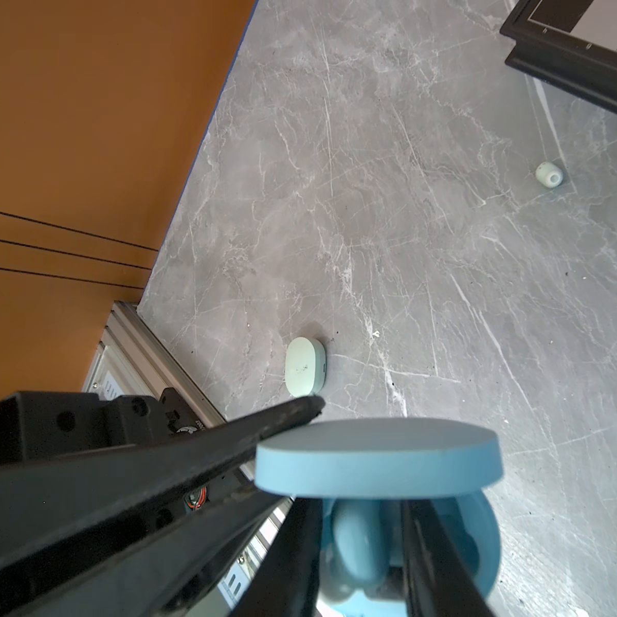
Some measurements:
Prompt: If the camera pans left, does the light blue charging case seen at 476,545 leave the frame later or earlier than whatever is at the centre right now?
A. earlier
B. later
Response: A

Prompt: Hit the light blue charging case seen at 476,545 sideways toward the farthest side edge of the frame. Which way is that, right or left?
A. right
B. left
Response: B

